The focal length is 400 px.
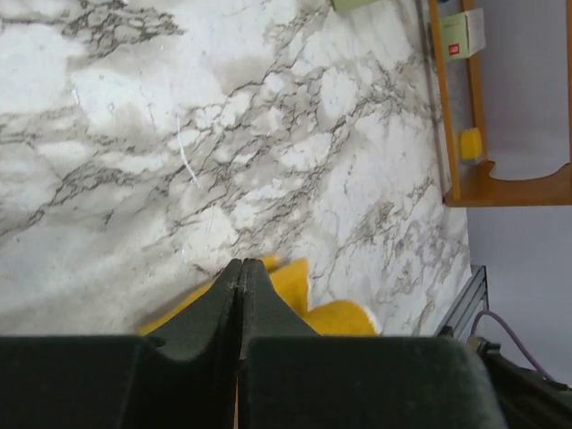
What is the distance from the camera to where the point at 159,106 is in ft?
0.681

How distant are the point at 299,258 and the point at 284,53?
155 mm

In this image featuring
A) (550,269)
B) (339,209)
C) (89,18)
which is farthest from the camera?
(550,269)

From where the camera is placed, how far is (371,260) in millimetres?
408

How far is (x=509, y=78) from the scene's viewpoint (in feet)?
2.156

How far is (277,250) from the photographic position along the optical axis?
287 mm

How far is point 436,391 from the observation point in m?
0.032

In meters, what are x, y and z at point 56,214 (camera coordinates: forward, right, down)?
(0.165, -0.100, 0.000)

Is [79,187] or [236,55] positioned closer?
[79,187]

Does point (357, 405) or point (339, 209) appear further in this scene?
point (339, 209)

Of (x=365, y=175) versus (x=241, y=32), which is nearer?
(x=241, y=32)

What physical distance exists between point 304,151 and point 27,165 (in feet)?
0.659

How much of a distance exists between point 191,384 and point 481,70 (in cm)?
75.5

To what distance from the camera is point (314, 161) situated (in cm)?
32.7

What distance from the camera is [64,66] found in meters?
0.169

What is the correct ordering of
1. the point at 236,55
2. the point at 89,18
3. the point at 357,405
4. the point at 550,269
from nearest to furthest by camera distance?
the point at 357,405, the point at 89,18, the point at 236,55, the point at 550,269

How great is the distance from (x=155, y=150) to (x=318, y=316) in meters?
0.131

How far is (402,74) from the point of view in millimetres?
473

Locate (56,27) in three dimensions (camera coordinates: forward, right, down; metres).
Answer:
(0.165, -0.100, -0.081)

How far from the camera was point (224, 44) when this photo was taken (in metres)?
0.246

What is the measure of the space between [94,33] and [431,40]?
48.8 centimetres

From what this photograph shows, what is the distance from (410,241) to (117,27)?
405 millimetres

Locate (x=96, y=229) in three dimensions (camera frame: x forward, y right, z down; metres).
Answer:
(0.180, -0.089, 0.007)
